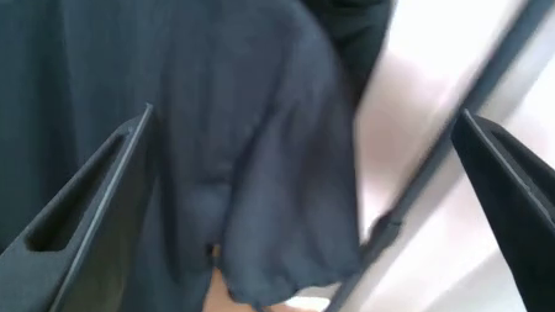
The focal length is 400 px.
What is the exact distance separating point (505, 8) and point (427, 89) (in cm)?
16.0

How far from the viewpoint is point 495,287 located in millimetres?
700

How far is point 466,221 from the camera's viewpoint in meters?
0.67

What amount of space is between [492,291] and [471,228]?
128mm

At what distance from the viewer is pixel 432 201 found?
658 mm

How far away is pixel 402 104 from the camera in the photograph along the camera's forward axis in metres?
0.63

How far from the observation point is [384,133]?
2.274ft

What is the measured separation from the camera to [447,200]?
633mm

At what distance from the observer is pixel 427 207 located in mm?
670

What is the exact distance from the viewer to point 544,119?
0.49 metres

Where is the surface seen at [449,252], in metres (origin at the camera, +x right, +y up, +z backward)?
(0.322, -0.180, -0.748)

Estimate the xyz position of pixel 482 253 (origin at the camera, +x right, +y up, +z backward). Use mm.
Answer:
(362, -171, -703)

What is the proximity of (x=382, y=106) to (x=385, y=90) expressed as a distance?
3.2 centimetres

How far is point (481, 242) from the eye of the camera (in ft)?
2.27

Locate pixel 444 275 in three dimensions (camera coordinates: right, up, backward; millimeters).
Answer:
(335, -240, -804)
